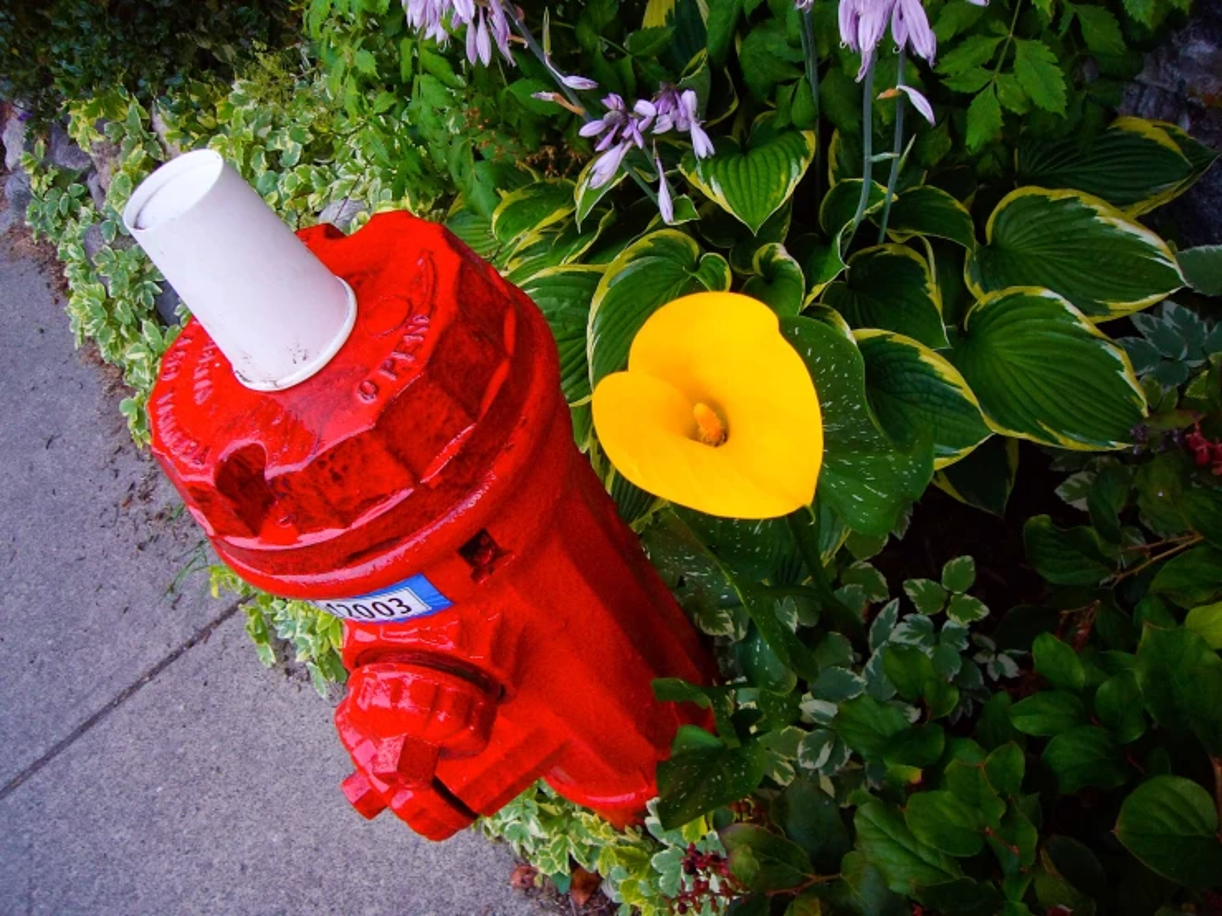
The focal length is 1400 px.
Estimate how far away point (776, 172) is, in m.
0.934
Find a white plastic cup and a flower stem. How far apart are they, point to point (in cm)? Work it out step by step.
White plastic cup: at (240, 271), depth ≈ 57.9 cm
Flower stem: at (895, 149), depth ≈ 88.7 cm
Gap across the image ≈ 35.3 cm
Depth gap = 88.7 - 57.9 = 30.8 cm
Total distance = √(gap across the image² + depth gap²) = √(35.3² + 30.8²) = 46.8 cm
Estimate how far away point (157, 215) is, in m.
0.566
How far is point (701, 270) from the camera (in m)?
0.957
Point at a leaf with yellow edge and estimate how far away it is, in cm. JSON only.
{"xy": [1074, 253], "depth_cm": 94.7}
